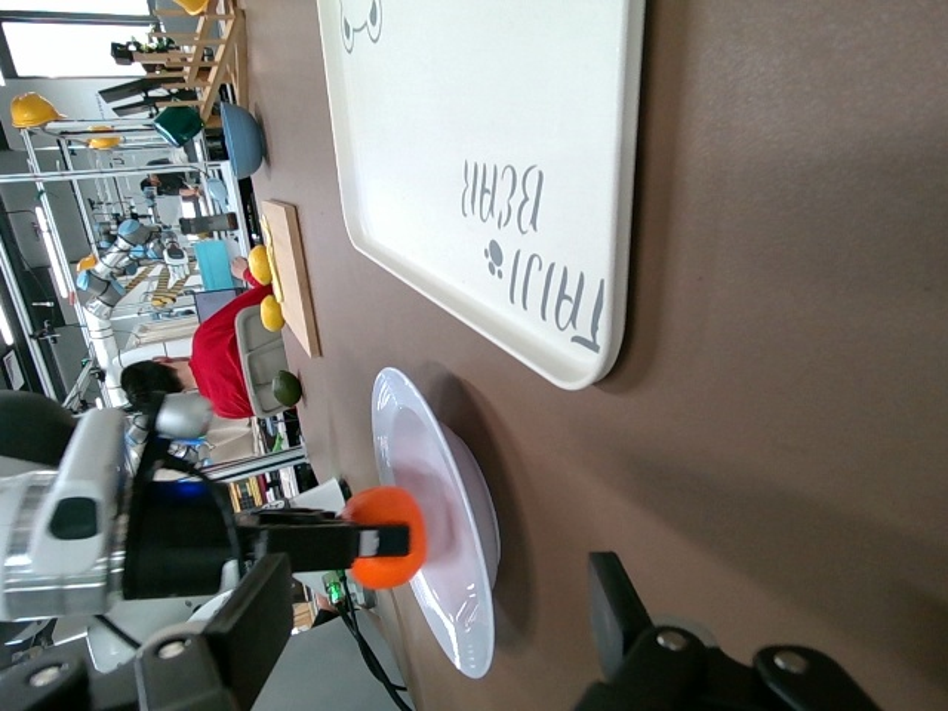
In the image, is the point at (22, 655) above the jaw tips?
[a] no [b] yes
a
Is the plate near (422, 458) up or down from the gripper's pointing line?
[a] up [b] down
b
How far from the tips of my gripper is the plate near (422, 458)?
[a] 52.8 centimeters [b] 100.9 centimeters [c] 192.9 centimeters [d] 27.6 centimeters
d
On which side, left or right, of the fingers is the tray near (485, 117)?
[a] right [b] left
a
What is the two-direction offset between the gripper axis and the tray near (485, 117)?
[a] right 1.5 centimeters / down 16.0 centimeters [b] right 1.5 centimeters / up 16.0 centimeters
b
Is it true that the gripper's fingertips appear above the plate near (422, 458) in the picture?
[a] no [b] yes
a
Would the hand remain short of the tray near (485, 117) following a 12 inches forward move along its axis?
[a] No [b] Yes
a
